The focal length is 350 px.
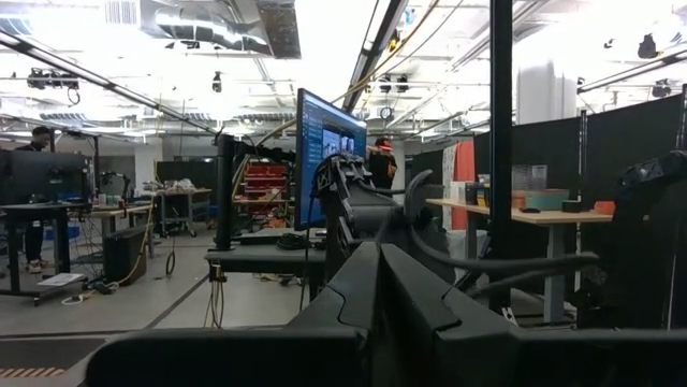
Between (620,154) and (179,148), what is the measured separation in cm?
534.9

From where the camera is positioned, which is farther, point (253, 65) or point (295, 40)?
point (253, 65)

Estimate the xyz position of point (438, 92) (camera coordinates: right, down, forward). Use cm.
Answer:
(133.0, -150.0, 502.2)

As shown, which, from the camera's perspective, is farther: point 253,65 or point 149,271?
point 253,65

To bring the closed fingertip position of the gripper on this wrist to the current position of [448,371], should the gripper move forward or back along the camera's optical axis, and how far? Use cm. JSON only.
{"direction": "back", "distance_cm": 5.6}

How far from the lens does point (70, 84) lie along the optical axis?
464.6 centimetres

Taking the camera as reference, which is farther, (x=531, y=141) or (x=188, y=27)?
(x=188, y=27)

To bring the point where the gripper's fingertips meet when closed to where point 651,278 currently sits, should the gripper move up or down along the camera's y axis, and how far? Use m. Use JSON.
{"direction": "down", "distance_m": 0.494}

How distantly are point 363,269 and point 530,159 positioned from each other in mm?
3461

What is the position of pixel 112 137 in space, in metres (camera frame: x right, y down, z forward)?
(-3.379, -0.860, 4.967)

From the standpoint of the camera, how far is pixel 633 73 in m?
3.92

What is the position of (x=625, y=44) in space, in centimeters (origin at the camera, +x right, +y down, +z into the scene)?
(310.4, -169.2, 383.1)

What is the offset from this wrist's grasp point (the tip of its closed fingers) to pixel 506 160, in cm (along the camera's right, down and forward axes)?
(32.2, -9.4, 61.2)

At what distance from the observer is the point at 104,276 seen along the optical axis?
12.361ft

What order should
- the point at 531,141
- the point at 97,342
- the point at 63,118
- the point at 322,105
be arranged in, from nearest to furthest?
the point at 322,105 → the point at 97,342 → the point at 531,141 → the point at 63,118

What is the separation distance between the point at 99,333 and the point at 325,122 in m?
2.73

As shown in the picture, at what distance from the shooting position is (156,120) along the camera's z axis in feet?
16.81

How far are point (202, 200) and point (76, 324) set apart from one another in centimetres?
305.2

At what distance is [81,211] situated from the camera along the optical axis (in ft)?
12.28

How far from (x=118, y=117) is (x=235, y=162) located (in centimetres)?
482.4

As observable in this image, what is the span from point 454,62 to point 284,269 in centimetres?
438.2

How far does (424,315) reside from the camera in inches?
2.50

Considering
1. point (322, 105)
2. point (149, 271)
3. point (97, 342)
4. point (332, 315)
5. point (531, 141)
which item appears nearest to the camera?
point (332, 315)

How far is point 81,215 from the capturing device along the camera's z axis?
377.8 cm

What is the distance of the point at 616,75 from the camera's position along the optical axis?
12.959ft

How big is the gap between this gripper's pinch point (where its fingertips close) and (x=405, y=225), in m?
0.17

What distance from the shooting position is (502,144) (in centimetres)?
72.0
